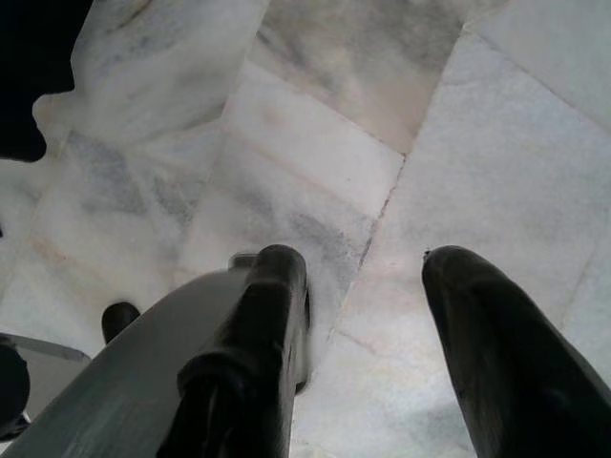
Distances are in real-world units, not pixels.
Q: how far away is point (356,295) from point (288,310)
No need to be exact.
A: 57 centimeters
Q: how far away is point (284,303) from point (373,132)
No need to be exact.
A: 60 centimeters
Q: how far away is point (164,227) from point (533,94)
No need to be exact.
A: 64 centimeters
